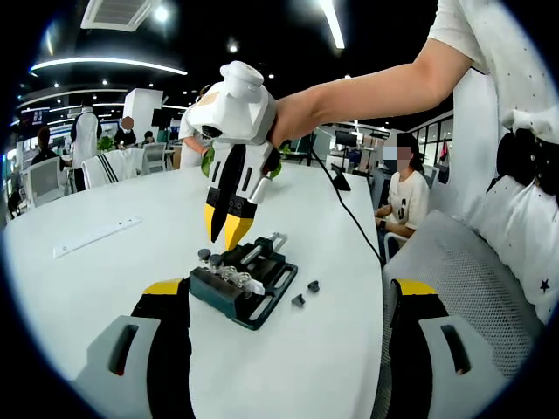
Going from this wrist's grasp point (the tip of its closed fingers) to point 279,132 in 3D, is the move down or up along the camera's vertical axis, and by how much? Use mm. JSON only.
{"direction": "up", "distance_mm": 137}

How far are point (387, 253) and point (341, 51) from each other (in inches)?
142.10

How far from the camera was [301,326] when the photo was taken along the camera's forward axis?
0.200 metres

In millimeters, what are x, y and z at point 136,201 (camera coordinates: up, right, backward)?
(8, -545, -510)

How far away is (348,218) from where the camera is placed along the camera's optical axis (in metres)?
0.591

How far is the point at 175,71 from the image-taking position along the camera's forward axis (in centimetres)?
329.2

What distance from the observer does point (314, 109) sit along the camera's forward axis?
195mm

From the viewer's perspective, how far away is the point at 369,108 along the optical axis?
191mm

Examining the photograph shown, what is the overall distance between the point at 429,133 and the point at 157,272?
6.174 m

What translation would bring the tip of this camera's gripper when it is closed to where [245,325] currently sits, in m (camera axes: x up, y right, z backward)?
(-0.091, -0.053, -0.072)

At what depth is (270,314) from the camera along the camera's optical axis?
0.214m

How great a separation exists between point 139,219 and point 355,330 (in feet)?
1.843

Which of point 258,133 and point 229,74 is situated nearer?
point 229,74

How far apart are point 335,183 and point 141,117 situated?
6.214 m

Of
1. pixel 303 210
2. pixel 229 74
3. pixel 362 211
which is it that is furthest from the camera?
pixel 362 211

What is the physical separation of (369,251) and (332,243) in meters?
0.092

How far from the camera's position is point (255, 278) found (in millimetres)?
231

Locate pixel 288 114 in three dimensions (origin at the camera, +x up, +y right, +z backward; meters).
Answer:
(0.100, 0.003, -0.191)

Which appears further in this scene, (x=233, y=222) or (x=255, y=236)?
(x=255, y=236)

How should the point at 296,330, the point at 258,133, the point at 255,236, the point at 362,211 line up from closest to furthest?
1. the point at 258,133
2. the point at 296,330
3. the point at 255,236
4. the point at 362,211

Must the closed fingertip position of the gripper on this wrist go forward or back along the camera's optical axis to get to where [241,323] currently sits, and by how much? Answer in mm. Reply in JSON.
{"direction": "forward", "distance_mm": 73}

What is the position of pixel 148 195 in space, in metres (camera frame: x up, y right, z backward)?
(0.034, -0.553, -0.588)

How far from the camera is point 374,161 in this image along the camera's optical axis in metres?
4.864

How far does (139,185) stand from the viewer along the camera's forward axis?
70.0cm

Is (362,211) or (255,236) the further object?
(362,211)

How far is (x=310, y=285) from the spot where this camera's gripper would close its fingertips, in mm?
168

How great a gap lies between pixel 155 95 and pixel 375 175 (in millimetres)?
6831
